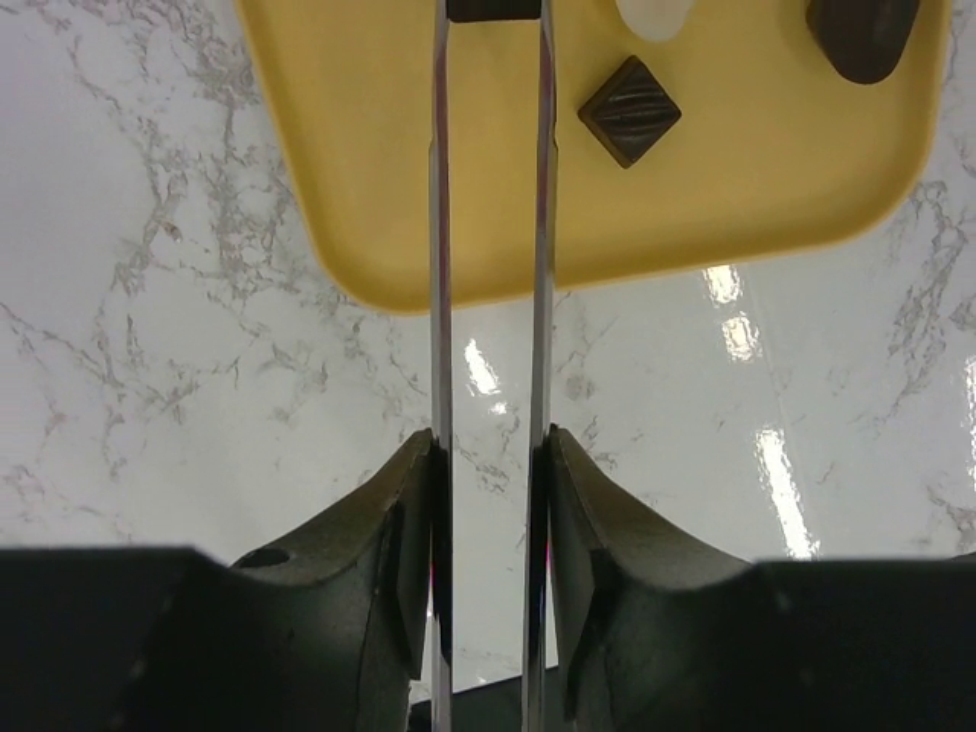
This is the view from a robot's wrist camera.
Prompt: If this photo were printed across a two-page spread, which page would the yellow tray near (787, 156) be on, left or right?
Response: Right

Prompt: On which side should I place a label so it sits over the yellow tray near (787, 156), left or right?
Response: Right

